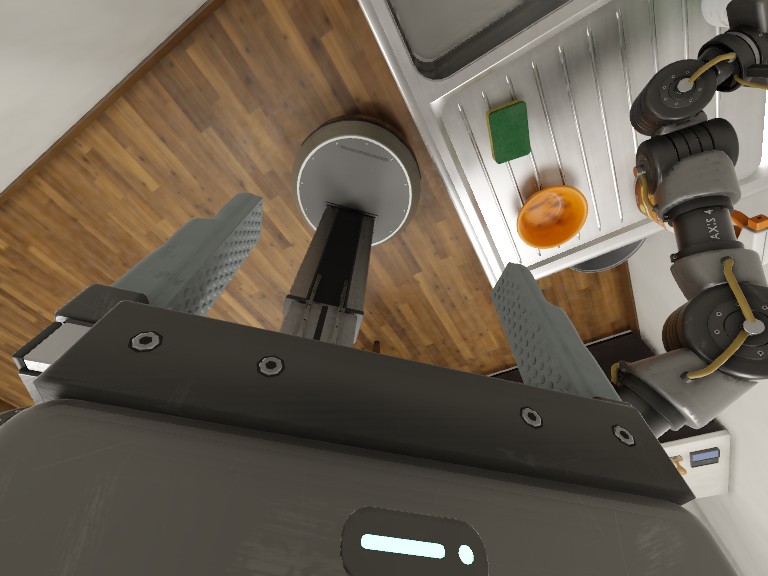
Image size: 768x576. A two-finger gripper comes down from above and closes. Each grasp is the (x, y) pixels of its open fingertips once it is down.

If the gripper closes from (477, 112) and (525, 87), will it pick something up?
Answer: No

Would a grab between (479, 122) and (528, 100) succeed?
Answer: Yes

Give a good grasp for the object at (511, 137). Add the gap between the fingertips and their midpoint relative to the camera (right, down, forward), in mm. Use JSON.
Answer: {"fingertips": [[483, 139], [529, 122]], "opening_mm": 87, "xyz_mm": [231, -297, 631]}

